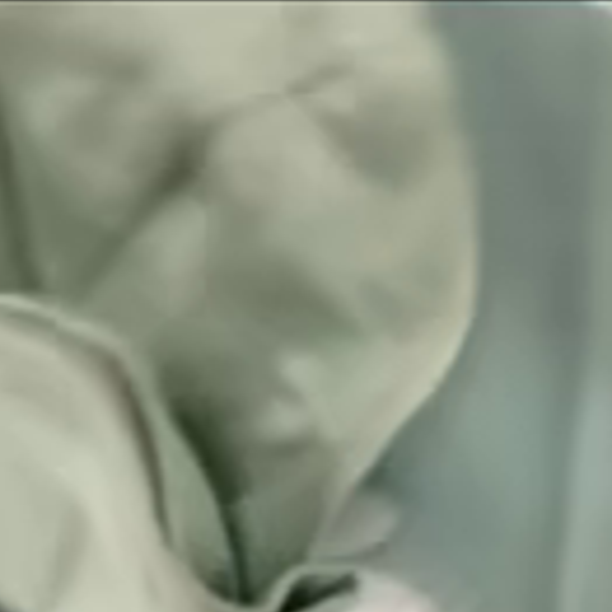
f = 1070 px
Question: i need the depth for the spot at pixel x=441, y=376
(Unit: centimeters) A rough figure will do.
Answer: Somewhere near 18 centimeters.

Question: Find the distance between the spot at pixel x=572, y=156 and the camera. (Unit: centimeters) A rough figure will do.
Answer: Maybe 15 centimeters.

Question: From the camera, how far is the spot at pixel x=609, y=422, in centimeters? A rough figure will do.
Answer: I'd say 16 centimeters.

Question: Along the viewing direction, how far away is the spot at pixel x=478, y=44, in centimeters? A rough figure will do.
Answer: Its depth is about 15 centimeters.

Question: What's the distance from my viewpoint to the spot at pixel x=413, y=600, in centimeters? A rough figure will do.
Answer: About 20 centimeters from the camera.

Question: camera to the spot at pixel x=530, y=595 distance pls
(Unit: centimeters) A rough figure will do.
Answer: Around 18 centimeters.

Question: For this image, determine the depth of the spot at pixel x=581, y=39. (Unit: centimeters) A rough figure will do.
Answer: Close to 14 centimeters.

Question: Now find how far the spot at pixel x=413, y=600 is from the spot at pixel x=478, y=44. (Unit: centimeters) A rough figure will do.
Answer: The distance is about 10 centimeters.

